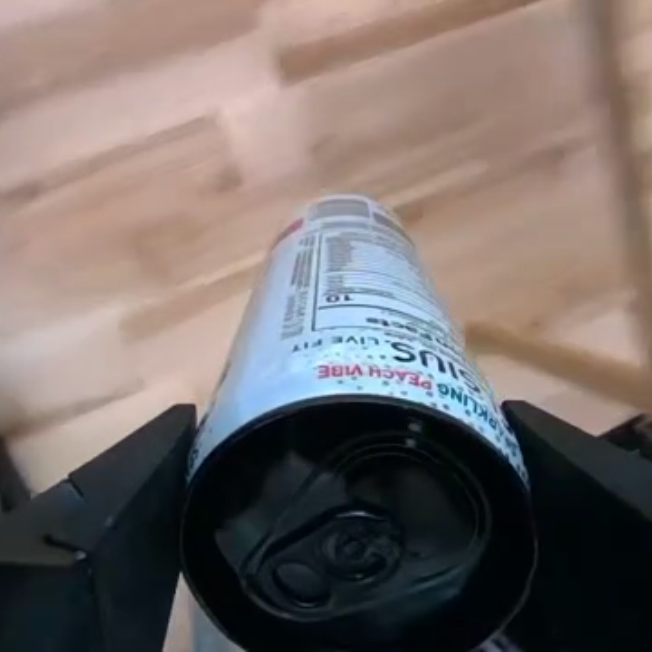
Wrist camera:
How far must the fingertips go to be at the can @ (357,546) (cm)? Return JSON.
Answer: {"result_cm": 2.8}
